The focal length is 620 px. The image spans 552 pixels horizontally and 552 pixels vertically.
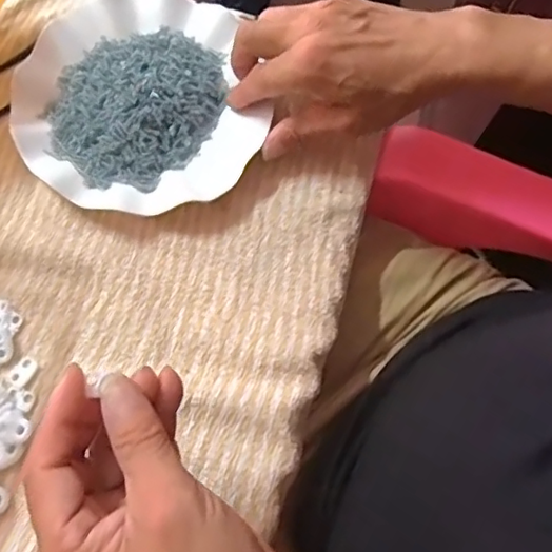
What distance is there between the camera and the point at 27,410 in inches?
14.36

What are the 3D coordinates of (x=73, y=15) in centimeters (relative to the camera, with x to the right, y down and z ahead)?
(-15.4, -19.8, 43.9)

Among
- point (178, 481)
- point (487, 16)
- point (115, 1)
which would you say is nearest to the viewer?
point (178, 481)

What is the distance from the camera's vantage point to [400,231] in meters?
0.492

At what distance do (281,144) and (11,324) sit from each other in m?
0.212

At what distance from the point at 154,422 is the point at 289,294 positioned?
0.530 feet

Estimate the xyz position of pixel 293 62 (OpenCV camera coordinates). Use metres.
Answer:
(0.010, -0.130, 0.369)

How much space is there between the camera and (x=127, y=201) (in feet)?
1.296

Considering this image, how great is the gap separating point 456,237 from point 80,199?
10.96 inches

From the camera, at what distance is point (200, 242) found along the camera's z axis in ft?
1.351

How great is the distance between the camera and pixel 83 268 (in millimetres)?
397

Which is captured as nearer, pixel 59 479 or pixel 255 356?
pixel 59 479

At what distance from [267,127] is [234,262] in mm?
97

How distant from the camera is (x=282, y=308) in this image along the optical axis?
0.404 meters

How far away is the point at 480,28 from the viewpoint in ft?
1.248

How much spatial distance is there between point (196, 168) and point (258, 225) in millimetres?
59

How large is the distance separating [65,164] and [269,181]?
0.141 m

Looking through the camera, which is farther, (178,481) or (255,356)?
(255,356)

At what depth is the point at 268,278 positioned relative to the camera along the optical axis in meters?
0.410

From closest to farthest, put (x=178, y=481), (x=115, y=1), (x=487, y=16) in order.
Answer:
(x=178, y=481)
(x=487, y=16)
(x=115, y=1)

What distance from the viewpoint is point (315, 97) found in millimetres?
386

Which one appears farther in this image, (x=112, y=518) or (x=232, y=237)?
(x=232, y=237)

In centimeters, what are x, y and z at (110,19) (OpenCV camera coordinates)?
(-12.7, -19.7, 44.7)
